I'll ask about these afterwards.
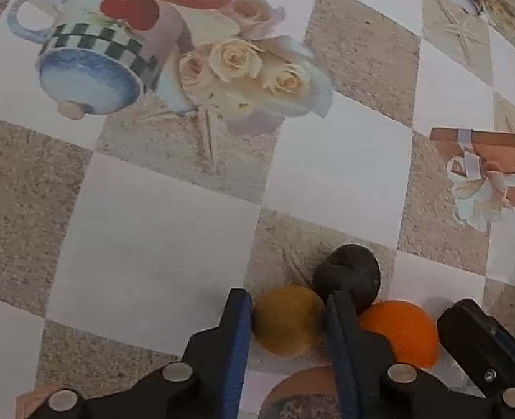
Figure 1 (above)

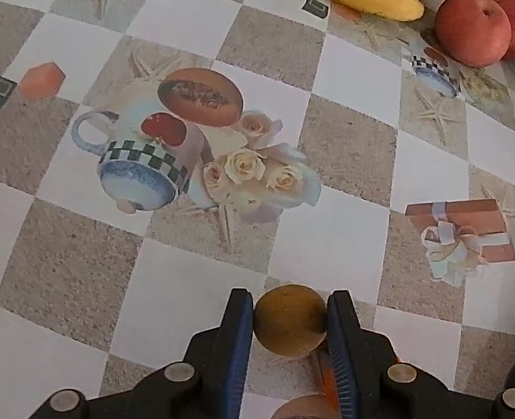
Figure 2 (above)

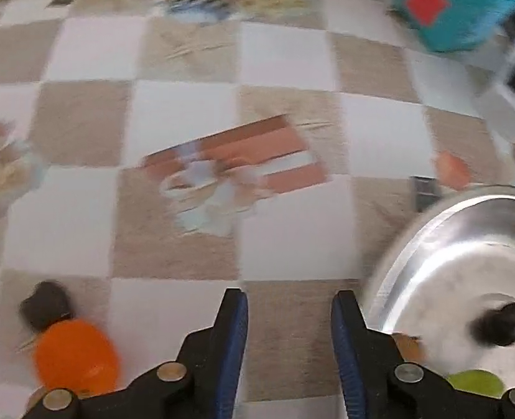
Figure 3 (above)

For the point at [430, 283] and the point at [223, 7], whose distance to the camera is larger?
The point at [223, 7]

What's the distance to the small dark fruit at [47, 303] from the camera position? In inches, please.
6.1 inches

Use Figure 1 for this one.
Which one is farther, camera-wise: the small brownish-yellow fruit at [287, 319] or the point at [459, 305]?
The point at [459, 305]

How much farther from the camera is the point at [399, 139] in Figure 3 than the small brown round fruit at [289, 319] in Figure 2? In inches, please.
4.6 inches

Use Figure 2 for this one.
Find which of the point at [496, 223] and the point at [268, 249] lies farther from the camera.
The point at [496, 223]

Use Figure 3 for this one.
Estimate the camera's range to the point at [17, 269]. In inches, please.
6.9 inches

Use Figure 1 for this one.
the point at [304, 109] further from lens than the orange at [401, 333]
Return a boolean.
True

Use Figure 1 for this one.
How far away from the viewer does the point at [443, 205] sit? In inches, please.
6.9 inches

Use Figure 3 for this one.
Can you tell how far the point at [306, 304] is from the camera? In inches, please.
7.5 inches

